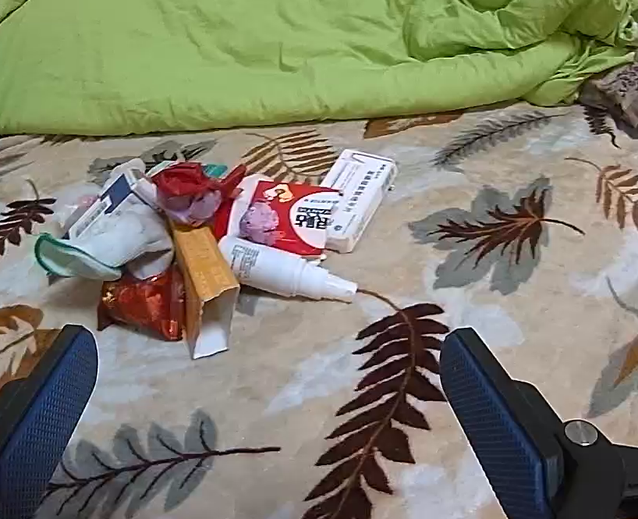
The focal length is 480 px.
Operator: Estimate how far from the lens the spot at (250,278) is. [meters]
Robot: 0.324 meters
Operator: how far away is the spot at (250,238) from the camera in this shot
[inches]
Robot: 13.2 inches
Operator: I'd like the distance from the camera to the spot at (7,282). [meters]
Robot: 0.342 meters
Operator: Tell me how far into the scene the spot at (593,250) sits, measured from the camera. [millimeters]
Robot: 342 millimeters
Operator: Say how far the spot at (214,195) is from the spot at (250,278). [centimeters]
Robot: 6.3 centimeters
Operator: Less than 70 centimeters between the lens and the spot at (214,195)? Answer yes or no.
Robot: Yes
